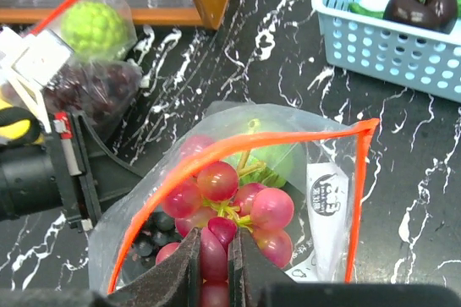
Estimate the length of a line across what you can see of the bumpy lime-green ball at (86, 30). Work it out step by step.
Physical size ≈ 7.6 cm
Opposite edges: (61, 30), (127, 30)
Apparent size = 127 − 61 = 66 px
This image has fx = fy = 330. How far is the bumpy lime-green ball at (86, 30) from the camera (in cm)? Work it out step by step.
Distance = focal length × physical size / apparent size = 330 × 7.6 / 66 = 38.0 cm
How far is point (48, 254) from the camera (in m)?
0.386
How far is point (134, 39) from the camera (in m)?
0.419
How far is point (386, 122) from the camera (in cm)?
33.2
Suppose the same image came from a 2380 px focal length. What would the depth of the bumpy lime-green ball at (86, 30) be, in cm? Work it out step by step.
Distance = focal length × physical size / apparent size = 2380 × 7.6 / 66 = 274.1 cm
